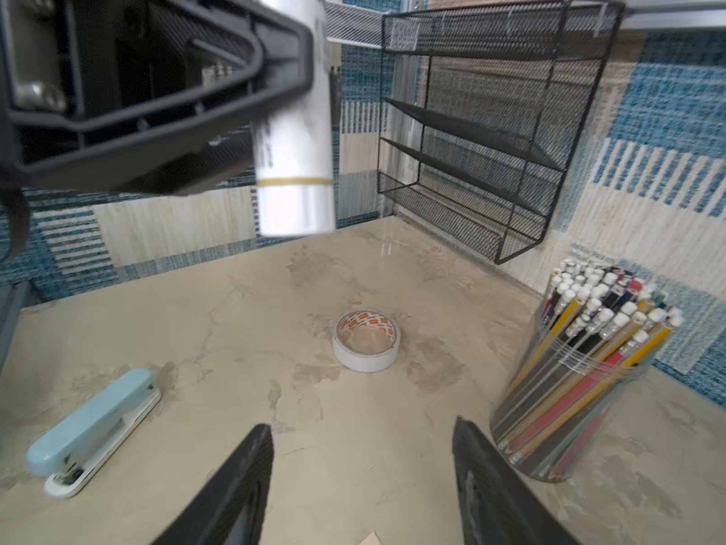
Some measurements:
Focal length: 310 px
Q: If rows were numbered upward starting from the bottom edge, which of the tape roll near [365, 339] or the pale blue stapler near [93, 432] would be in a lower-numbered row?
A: the pale blue stapler
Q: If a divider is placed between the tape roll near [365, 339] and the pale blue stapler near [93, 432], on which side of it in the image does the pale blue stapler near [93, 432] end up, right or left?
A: left
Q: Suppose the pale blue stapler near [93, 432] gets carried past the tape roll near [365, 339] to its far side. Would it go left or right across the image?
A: right
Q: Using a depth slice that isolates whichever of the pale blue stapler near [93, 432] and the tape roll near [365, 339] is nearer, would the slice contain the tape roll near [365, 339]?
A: no
